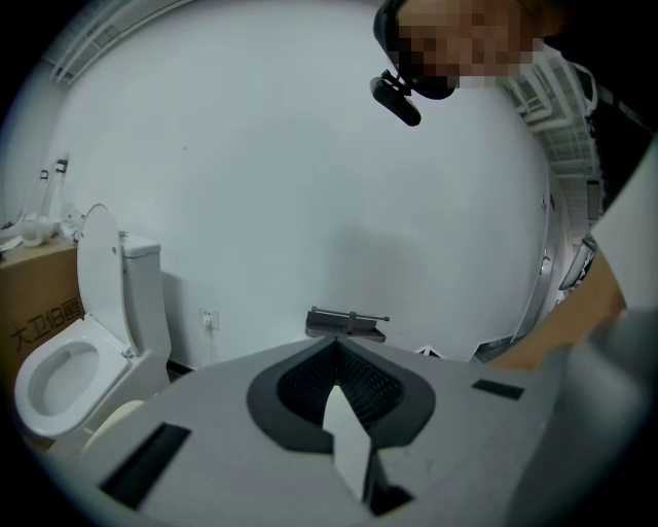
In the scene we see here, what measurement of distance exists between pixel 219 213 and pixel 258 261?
209 mm

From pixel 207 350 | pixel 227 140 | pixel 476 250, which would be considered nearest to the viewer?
pixel 227 140

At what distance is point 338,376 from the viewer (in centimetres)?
9.9

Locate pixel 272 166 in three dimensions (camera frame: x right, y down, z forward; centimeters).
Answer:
(-18.6, -30.2, 42.5)

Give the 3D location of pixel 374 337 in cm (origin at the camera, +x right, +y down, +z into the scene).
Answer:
(15.1, 26.4, 50.4)

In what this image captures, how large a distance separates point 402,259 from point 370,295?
0.18 metres

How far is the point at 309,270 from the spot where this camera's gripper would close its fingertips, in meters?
0.41

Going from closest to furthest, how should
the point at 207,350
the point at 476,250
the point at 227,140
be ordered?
the point at 227,140
the point at 207,350
the point at 476,250

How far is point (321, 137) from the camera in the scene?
0.42 metres

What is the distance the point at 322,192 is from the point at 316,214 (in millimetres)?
72

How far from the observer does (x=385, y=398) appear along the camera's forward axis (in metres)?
0.06

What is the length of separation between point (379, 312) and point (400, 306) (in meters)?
0.09

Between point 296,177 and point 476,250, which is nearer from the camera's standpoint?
point 296,177

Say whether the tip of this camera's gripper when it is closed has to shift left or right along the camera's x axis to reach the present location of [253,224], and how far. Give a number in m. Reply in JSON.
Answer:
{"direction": "left", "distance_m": 0.258}

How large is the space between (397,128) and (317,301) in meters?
0.71

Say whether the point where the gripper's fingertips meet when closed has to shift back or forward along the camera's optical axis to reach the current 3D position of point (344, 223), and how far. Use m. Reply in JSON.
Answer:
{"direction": "forward", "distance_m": 0.386}

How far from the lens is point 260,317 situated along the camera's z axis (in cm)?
52.3

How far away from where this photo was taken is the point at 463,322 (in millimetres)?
690

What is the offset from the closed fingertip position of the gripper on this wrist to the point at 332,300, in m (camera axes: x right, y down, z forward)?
(-0.006, 0.083, 0.436)

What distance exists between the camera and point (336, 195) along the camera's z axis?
1.549 feet

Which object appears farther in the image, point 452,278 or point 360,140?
point 452,278

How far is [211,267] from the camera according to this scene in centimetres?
46.0

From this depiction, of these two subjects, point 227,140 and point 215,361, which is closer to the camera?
point 227,140

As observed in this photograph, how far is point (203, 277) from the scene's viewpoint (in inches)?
18.16

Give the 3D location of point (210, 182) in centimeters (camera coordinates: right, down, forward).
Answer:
(-40.3, -26.4, 40.2)

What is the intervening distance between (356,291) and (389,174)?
0.43 m

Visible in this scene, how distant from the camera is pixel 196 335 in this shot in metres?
0.49
